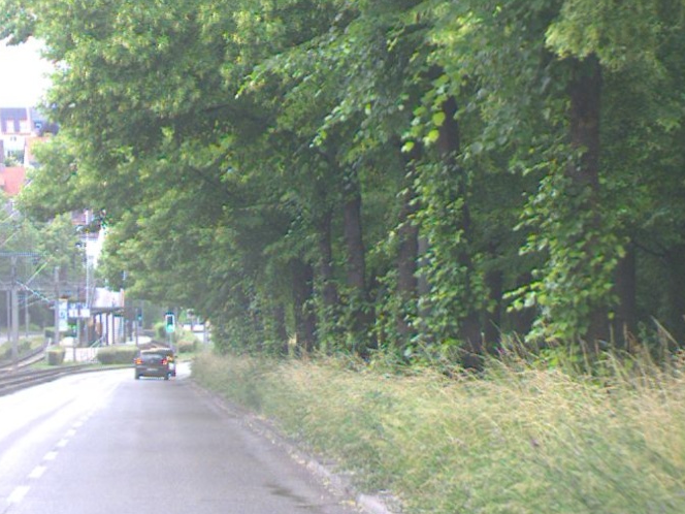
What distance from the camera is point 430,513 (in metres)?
26.8

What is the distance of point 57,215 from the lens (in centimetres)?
7582

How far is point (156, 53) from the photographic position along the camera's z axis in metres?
46.7

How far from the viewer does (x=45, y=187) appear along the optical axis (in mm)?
75720

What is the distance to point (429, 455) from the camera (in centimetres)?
3134

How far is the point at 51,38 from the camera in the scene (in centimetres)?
5717

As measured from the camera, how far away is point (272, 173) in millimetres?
63485

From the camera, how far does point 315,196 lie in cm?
6973
